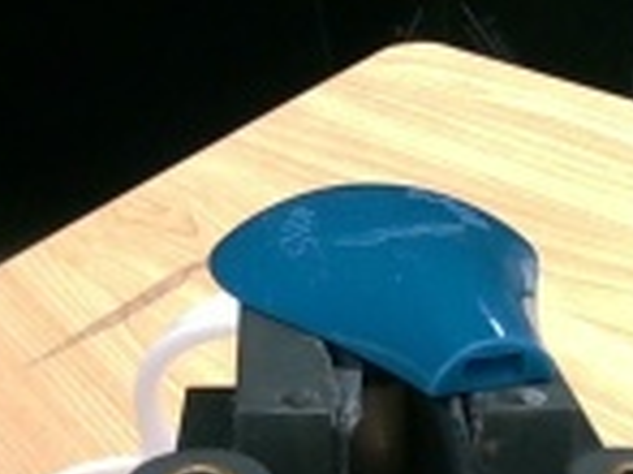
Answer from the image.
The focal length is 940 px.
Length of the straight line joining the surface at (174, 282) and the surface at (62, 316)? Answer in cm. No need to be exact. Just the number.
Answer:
5
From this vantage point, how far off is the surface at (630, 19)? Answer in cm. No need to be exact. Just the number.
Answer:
128
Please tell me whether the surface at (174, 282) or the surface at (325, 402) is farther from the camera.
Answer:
surface at (174, 282)
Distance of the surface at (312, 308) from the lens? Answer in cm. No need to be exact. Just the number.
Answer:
9
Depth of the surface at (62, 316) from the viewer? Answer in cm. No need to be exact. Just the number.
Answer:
37
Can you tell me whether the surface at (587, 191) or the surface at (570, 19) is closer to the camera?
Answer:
surface at (587, 191)
